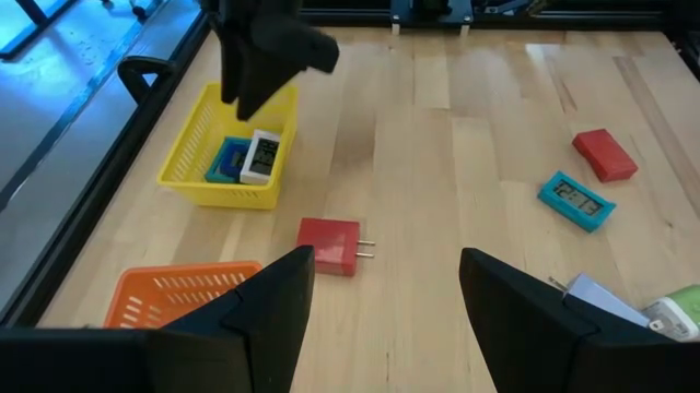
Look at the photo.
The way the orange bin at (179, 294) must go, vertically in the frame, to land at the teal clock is up.
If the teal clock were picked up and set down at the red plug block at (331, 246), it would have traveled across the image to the left.
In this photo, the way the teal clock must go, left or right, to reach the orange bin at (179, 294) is left.
